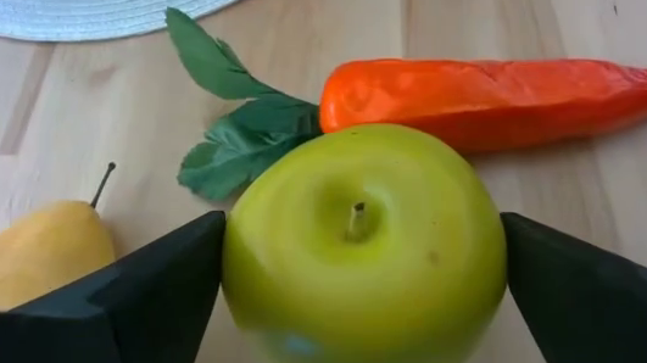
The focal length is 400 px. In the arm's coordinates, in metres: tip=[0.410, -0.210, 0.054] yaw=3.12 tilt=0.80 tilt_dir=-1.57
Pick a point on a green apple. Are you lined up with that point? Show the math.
Green apple: at (360, 241)
Spot straight below the gripper: (364, 230)
Offset right in the image ≈ -0.002 m
Offset up in the image ≈ -0.008 m
Image right, in the arm's axes = (cos(yaw), sin(yaw)) = (cos(3.12), sin(3.12)) = (-1.000, 0.022)
Image up, in the arm's axes = (-sin(yaw), cos(yaw)) = (-0.022, -1.000)
Move = offset right · image right + offset up · image up = -0.002 · (-1.000, 0.022) + (-0.008) · (-0.022, -1.000) = (0.002, 0.008) m
Target = tip + move = (0.410, -0.210) + (0.002, 0.008) = (0.412, -0.202) m
Length of the move = √(0.002² + 0.008²) = 0.008 m
Lined up (within 0.02 m)? 0.008 < 0.02, so yes
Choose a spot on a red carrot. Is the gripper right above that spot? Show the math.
Red carrot: at (495, 102)
Spot straight below the gripper: (364, 230)
Offset right in the image ≈ 0.053 m
Offset up in the image ≈ 0.054 m
Image right, in the arm's axes = (cos(yaw), sin(yaw)) = (cos(3.12), sin(3.12)) = (-1.000, 0.022)
Image up, in the arm's axes = (-sin(yaw), cos(yaw)) = (-0.022, -1.000)
Move = offset right · image right + offset up · image up = 0.053 · (-1.000, 0.022) + 0.054 · (-0.022, -1.000) = (-0.054, -0.053) m
Target = tip + move = (0.410, -0.210) + (-0.054, -0.053) = (0.356, -0.263) m
Length of the move = √((-0.054)² + (-0.053)²) = 0.076 m
Lined up (within 0.02 m)? 0.076 ≥ 0.02, so no
